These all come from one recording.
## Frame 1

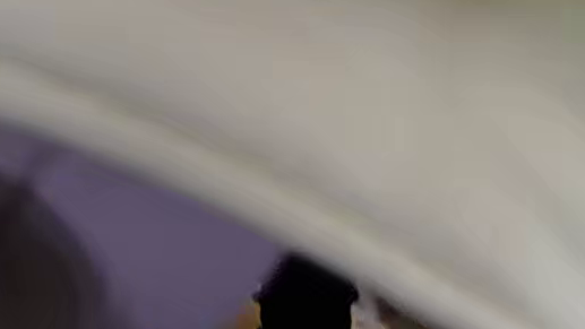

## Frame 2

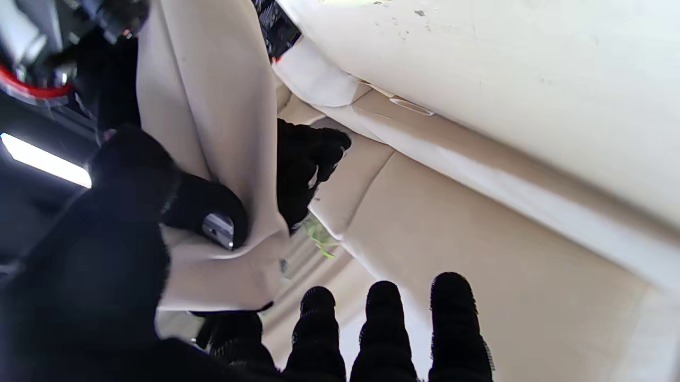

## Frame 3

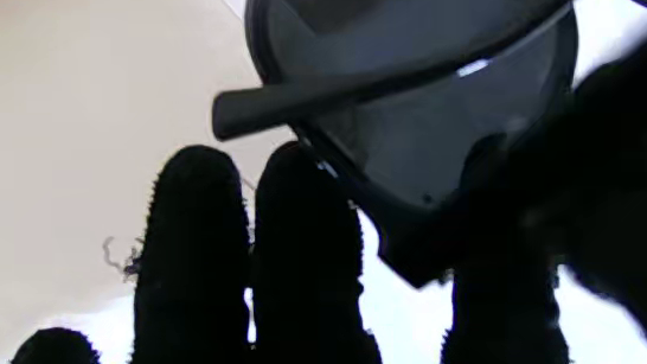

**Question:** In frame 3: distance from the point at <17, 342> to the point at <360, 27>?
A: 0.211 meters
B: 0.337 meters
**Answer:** B

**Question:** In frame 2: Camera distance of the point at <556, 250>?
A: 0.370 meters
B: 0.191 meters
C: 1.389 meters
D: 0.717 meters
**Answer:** A

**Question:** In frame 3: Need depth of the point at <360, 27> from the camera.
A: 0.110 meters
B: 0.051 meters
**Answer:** A

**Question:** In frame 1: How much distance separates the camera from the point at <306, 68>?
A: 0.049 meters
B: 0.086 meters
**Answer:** B

